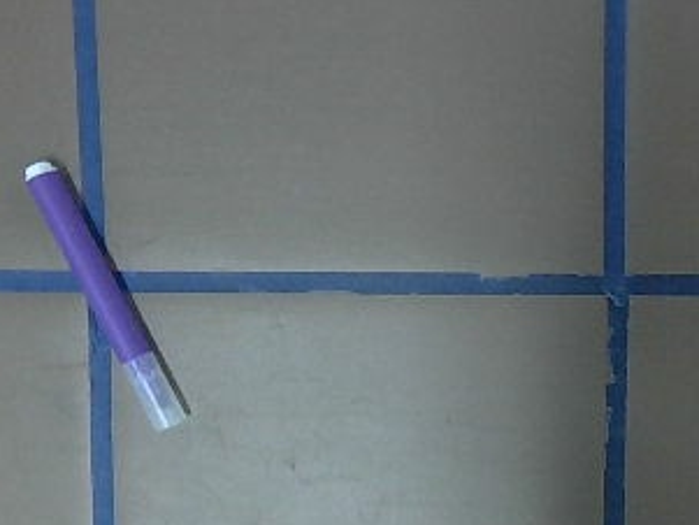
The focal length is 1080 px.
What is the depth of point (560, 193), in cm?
50.0
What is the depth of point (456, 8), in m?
0.491
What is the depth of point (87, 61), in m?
0.492
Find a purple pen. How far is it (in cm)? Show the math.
Position in the image: (49, 187)
Opposite edges: (38, 163), (173, 426)
Apparent size = √((173 - 38)² + (426 - 163)²) = 296 px
Physical size ≈ 13.4 cm
Distance = focal length · physical size / apparent size = 1080 · 13.4 / 296 = 48.9 cm
